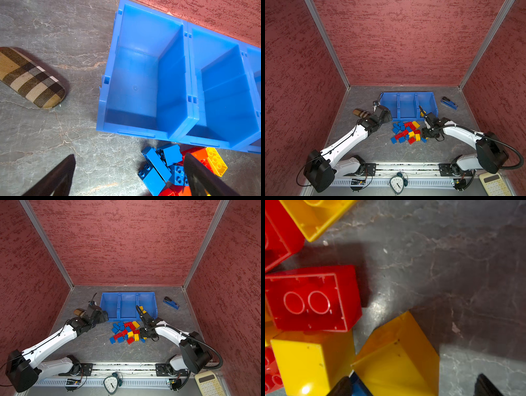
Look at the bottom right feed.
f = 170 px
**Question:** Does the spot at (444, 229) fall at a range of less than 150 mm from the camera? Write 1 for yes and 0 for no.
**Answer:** 1

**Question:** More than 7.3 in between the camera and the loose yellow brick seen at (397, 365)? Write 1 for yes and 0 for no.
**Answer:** 0

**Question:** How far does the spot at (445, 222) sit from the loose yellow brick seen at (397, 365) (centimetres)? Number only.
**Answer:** 7.4

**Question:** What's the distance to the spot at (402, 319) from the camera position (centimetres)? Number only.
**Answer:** 10.7

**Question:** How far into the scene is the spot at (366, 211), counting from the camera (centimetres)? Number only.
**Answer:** 9.9

